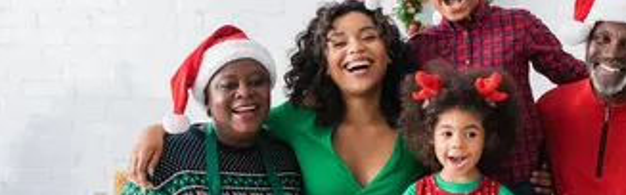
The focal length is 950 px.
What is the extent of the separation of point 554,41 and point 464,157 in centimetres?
73

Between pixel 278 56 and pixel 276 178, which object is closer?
pixel 276 178

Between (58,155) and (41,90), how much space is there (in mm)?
343

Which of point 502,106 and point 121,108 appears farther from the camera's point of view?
point 121,108

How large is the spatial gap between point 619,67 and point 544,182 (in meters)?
0.40

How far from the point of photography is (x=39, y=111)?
4891 millimetres

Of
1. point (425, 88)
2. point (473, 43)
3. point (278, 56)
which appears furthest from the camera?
point (278, 56)

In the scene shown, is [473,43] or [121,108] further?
[121,108]

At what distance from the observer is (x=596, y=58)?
2.42 m

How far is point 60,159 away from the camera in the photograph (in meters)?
4.89

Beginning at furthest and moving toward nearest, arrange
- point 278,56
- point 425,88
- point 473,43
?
point 278,56 > point 473,43 > point 425,88

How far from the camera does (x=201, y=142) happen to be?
247cm

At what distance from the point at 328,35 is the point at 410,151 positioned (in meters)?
0.39

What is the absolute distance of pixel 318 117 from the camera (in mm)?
2604

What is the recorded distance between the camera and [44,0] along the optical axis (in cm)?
485

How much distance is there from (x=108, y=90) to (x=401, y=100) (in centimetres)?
262

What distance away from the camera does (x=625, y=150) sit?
240 centimetres

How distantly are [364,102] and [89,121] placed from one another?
2.62 m

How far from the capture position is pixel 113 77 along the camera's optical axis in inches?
191

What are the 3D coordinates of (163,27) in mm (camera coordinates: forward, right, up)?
(4806, -753, 353)

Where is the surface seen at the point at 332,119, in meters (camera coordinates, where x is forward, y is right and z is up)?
(2.59, 0.05, -0.06)

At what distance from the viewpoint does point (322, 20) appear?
261cm

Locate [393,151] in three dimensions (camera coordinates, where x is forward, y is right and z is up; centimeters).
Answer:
(252, 22, -15)
